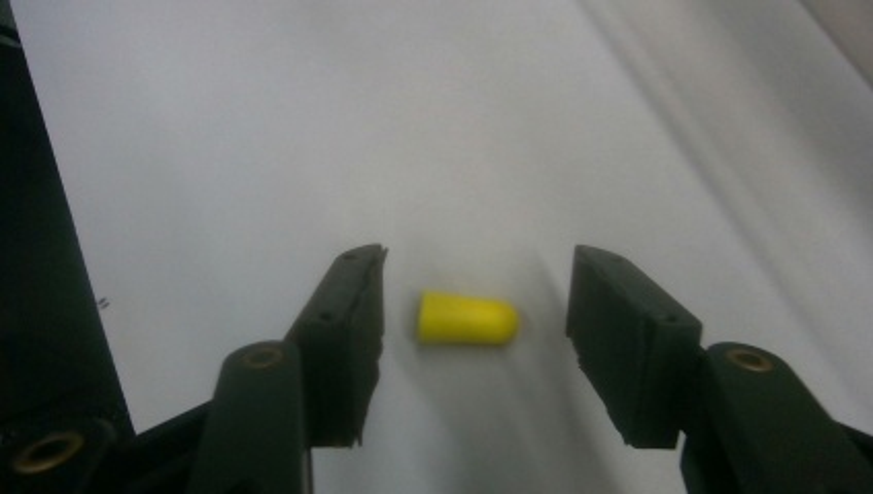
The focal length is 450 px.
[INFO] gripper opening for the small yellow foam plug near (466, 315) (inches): 0.5
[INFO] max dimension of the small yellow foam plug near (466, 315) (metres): 0.026
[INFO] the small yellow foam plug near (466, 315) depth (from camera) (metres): 0.111
